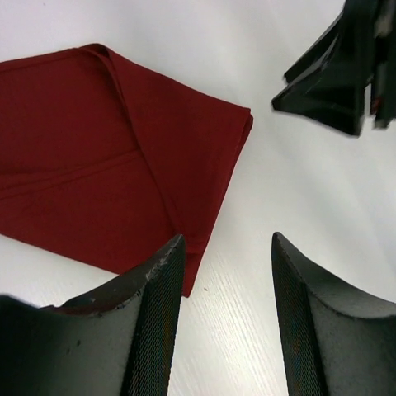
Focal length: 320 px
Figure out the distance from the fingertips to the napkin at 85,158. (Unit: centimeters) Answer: 26.5
